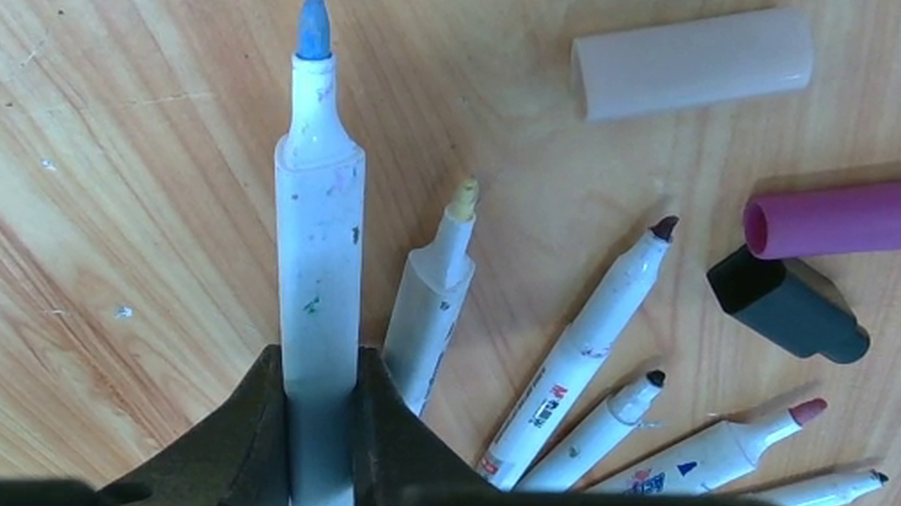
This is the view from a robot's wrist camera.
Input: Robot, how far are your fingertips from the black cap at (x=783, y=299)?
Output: approx 0.088 m
